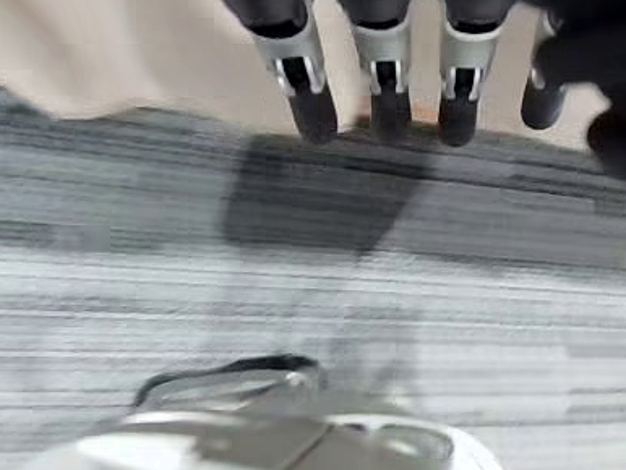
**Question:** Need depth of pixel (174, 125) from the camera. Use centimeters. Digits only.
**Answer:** 69.1

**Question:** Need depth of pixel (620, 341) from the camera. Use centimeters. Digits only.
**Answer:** 69.6

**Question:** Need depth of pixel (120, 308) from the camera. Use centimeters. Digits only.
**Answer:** 65.9

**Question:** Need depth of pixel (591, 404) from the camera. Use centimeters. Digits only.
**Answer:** 67.9

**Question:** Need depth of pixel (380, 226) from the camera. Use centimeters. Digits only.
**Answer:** 68.8

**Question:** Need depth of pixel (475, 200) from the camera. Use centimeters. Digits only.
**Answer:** 70.5

